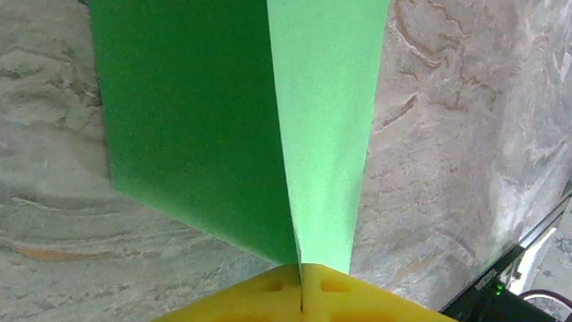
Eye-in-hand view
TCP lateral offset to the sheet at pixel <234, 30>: 1 centimetre left
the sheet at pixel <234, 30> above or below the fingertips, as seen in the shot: above
